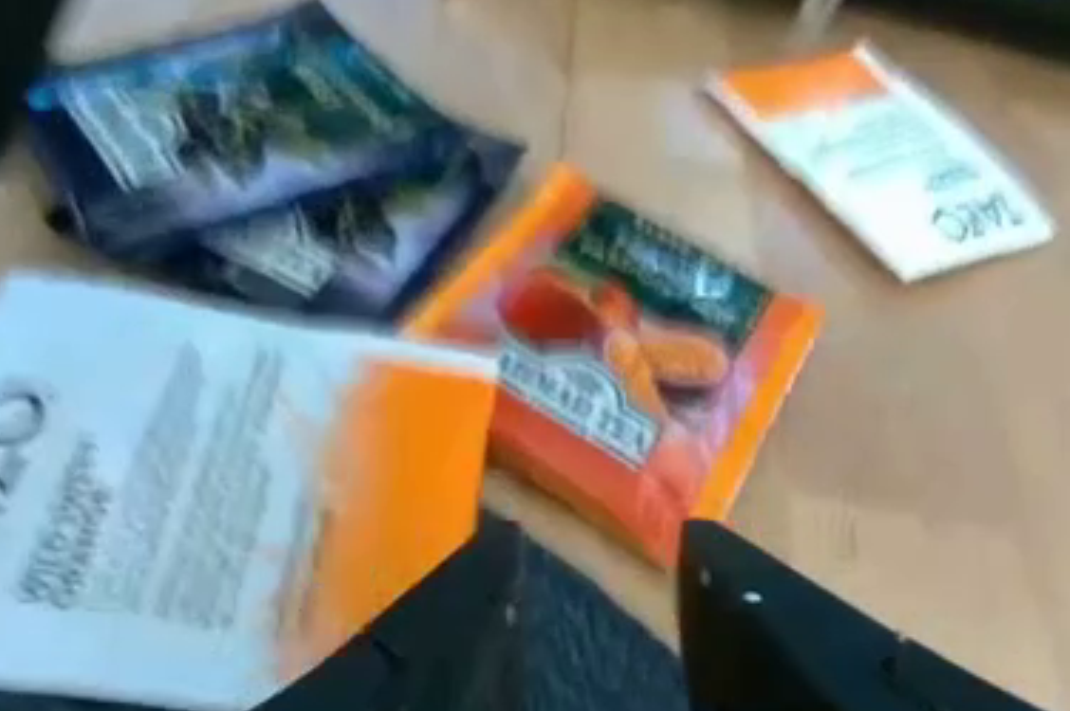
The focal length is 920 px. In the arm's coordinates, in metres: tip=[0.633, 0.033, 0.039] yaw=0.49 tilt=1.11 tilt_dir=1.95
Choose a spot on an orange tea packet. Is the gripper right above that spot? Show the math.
Orange tea packet: at (627, 354)
Where the gripper would land: (543, 673)
Offset right in the picture ≈ 0.016 m
Offset up in the picture ≈ 0.063 m
Picture right, in the arm's axes = (cos(yaw), sin(yaw)) = (cos(0.49), sin(0.49)) = (0.882, 0.471)
Picture up, in the arm's axes = (-sin(yaw), cos(yaw)) = (-0.471, 0.882)
Move = offset right × picture right + offset up × picture up = 0.016 × (0.882, 0.471) + 0.063 × (-0.471, 0.882) = (-0.016, 0.063) m
Target = tip + move = (0.633, 0.033) + (-0.016, 0.063) = (0.617, 0.096) m
Distance to move = √((-0.016)² + 0.063²) = 0.065 m
Lined up (within 0.02 m)? 0.065 ≥ 0.02, so no
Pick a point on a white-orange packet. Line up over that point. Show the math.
White-orange packet: at (140, 524)
Where the gripper would land: (543, 673)
Offset right in the picture ≈ -0.058 m
Offset up in the picture ≈ 0.014 m
Picture right, in the arm's axes = (cos(yaw), sin(yaw)) = (cos(0.49), sin(0.49)) = (0.882, 0.471)
Picture up, in the arm's axes = (-sin(yaw), cos(yaw)) = (-0.471, 0.882)
Move = offset right × picture right + offset up × picture up = -0.058 × (0.882, 0.471) + 0.014 × (-0.471, 0.882) = (-0.058, -0.015) m
Target = tip + move = (0.633, 0.033) + (-0.058, -0.015) = (0.575, 0.018) m
Distance to move = √((-0.058)² + (-0.015)²) = 0.060 m
Lined up already (within 0.02 m)? 0.060 ≥ 0.02, so no
